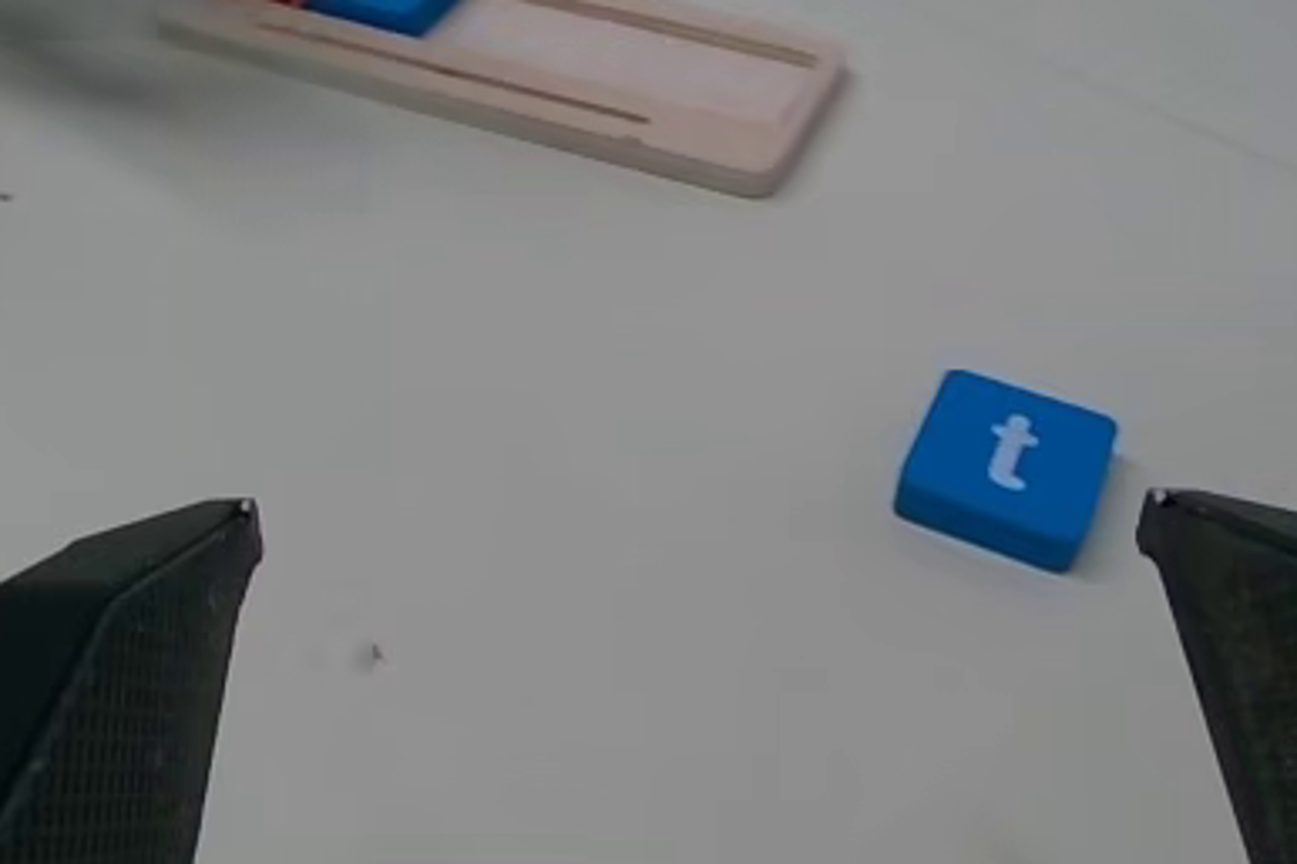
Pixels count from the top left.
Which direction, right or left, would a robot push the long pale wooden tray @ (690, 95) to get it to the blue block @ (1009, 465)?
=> right
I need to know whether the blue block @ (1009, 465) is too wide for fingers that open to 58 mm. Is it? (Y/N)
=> N
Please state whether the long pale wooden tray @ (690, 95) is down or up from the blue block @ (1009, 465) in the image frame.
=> up
